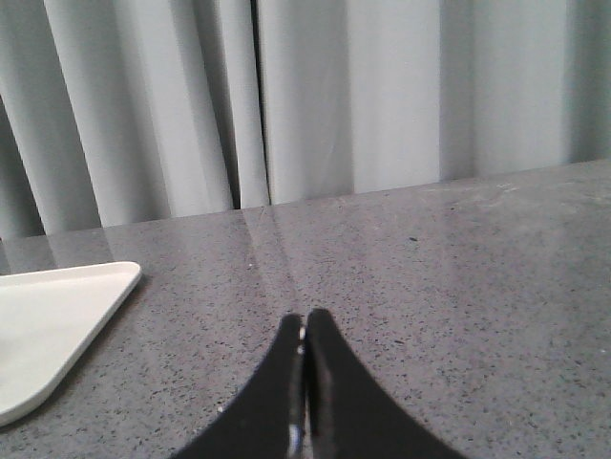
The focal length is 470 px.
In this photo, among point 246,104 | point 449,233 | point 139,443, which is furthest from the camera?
point 246,104

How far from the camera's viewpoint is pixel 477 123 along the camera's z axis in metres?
0.667

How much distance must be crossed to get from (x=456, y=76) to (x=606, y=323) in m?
0.417

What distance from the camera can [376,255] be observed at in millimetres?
440

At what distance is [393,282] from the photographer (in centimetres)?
38.5

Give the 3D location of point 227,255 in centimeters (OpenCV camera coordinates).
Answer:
(-7.9, 3.9, 49.3)

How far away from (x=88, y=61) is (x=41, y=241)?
0.805ft

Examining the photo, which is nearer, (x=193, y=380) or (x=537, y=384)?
(x=537, y=384)

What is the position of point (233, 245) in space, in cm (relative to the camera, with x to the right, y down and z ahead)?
(-7.7, 3.0, 52.1)

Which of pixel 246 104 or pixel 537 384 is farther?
pixel 246 104

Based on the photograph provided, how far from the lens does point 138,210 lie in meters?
0.680

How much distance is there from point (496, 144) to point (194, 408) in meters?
0.563

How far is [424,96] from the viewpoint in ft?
2.023

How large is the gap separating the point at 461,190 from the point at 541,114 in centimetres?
16.3

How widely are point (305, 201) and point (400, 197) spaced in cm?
12.7

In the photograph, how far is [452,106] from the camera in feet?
2.075

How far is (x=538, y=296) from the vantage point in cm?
33.4

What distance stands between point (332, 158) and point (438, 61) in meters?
0.185

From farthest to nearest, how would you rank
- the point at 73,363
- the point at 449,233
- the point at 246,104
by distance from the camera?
the point at 246,104 > the point at 449,233 > the point at 73,363

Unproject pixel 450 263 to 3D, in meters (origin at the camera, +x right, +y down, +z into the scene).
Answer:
(0.127, 0.038, 0.405)

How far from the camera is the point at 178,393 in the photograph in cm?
28.6

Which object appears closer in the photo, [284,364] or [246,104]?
[284,364]

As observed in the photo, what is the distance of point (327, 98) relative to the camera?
642mm
